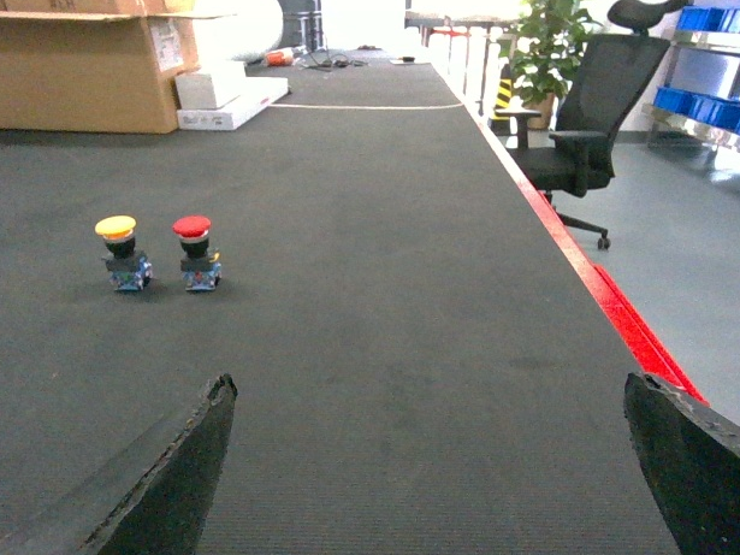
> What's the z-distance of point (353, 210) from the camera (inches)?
Around 30.0 inches.
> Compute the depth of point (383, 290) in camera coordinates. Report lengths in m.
The camera is 0.544 metres from point (383, 290).
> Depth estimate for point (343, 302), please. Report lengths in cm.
Looks like 52.0 centimetres.
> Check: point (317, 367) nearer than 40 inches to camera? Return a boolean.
True
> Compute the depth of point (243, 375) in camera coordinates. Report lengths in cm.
41.9 centimetres, roughly.
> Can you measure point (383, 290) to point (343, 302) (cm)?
My estimate is 5.1 centimetres.
